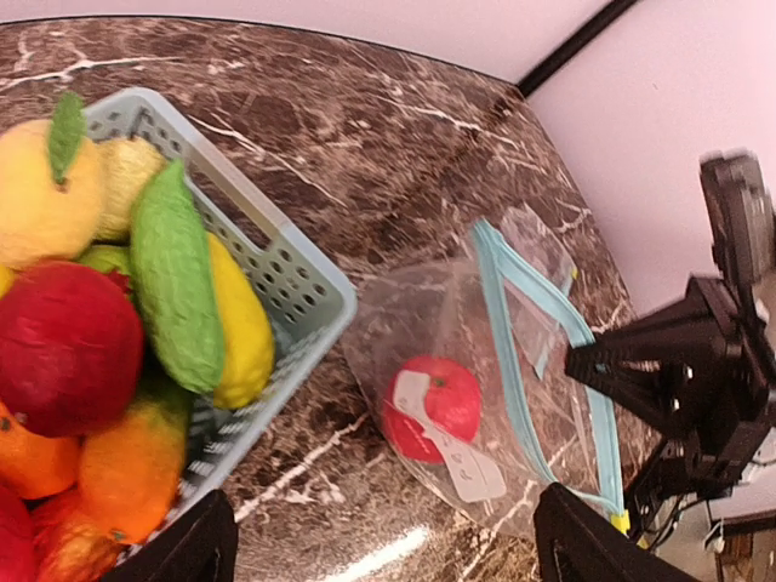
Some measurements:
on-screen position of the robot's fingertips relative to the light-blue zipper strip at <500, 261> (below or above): Below.
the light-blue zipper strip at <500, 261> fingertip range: 11.7 cm.
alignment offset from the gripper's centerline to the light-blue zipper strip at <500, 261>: Right 5.0 cm; up 2.9 cm.
